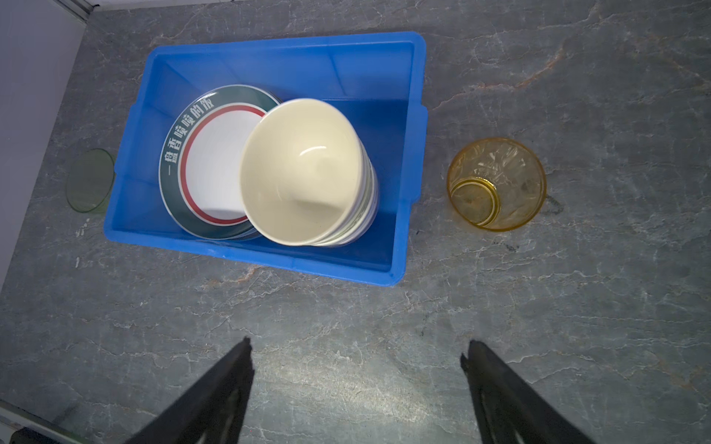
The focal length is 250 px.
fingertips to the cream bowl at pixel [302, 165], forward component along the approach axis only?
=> Something like 184 millimeters.
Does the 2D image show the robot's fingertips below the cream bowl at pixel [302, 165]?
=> Yes.
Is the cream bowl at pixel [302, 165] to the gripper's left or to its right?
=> Pretty sure it's left.
